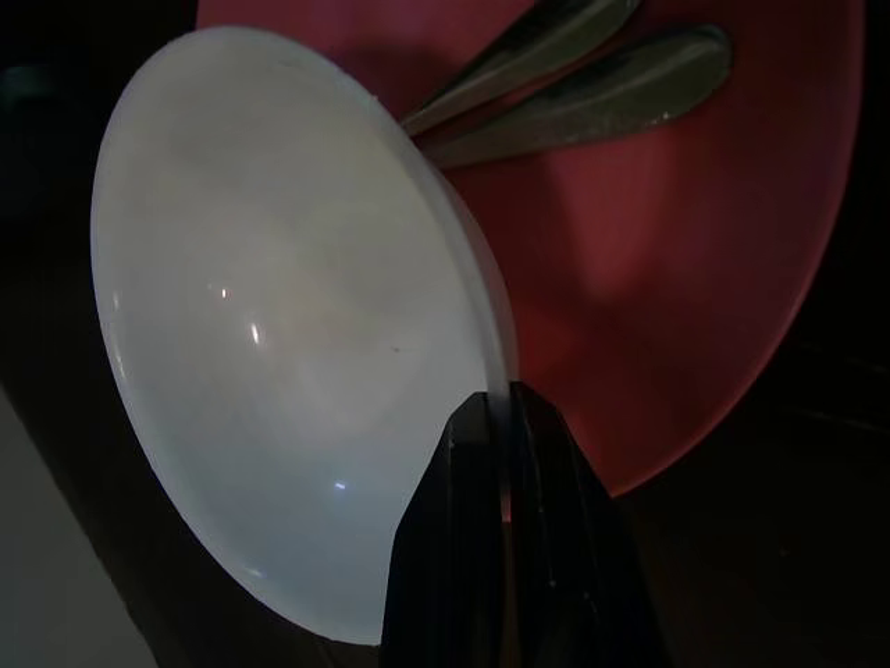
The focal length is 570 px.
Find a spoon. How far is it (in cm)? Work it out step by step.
Location: (613, 107)
Edge pixels: (568, 75), (595, 141)
Apparent size = sqrt((595 - 568)^2 + (141 - 75)^2) = 71 px
Real size: about 1.7 cm
Distance = focal length * real size / apparent size = 570 * 1.7 / 71 = 13.6 cm
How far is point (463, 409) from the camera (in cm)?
9.5
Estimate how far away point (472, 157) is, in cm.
16.2
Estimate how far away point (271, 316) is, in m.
0.179
